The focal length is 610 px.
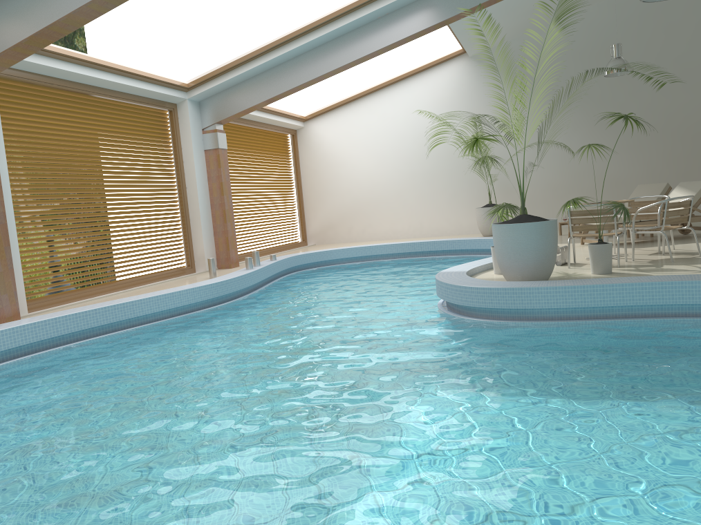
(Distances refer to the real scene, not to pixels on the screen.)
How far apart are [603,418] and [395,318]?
3.35 m

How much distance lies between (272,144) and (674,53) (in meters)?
9.13

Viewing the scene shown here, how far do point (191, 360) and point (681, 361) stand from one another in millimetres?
3852

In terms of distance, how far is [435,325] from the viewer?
5968 mm

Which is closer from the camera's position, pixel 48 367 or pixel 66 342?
pixel 48 367

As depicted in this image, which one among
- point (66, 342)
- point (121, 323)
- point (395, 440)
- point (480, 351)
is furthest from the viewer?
point (121, 323)

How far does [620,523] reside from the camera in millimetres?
2227

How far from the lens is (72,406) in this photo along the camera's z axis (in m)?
4.32

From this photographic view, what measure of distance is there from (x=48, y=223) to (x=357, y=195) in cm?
849

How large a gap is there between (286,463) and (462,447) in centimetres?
87

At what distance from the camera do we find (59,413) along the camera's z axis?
419cm

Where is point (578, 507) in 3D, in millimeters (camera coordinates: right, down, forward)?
(883, 947, 2366)

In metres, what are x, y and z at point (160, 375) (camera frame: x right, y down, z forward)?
(-1.54, 0.92, 4.97)

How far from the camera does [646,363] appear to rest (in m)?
4.13

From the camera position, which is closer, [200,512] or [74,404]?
[200,512]

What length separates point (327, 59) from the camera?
33.6 ft

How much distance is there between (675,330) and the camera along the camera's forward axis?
4924mm

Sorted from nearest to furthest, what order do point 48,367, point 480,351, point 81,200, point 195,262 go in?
1. point 480,351
2. point 48,367
3. point 81,200
4. point 195,262

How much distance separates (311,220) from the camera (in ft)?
52.5

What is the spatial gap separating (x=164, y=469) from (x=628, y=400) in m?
2.55

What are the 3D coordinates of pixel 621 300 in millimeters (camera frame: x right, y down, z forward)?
(2399, 340, 5429)

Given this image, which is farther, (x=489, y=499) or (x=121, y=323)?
(x=121, y=323)

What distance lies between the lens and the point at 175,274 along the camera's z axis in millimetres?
10511
